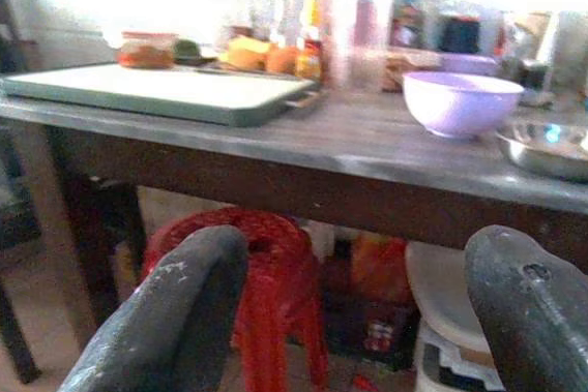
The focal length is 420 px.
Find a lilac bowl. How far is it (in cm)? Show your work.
Pixel: (456, 106)
Opposite edges: (406, 102), (512, 109)
Size in the image = √((512 - 406)² + (109 - 102)²) = 106 px
Real size ≈ 11.8 cm
Depth = focal length · real size / size in the image = 420 · 11.8 / 106 = 46.8 cm
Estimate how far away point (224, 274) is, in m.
0.08
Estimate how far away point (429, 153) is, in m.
0.44
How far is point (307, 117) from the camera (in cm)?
54.0
